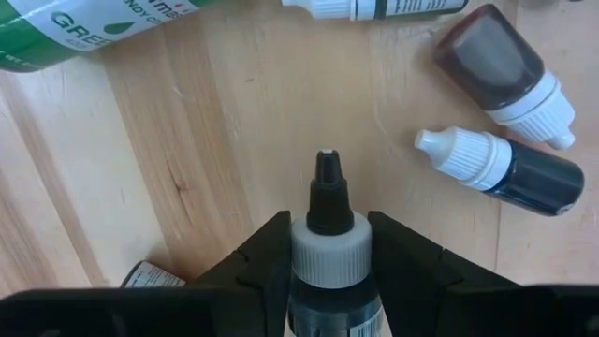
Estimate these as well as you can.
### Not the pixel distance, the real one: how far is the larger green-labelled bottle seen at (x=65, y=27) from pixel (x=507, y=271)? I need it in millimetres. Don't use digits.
One hundred sixty-six millimetres

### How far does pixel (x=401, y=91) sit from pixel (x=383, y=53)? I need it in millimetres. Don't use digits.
Thirteen millimetres

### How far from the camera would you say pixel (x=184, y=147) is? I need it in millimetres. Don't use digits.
One hundred twelve millimetres

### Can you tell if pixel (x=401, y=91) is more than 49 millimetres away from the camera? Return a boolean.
True

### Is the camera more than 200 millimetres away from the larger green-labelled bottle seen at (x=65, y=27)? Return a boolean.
False

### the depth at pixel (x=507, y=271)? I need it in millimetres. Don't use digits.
One hundred twenty millimetres

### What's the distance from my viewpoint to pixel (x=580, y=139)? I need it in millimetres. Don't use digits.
One hundred millimetres

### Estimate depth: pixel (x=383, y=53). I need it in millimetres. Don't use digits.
Ninety-six millimetres

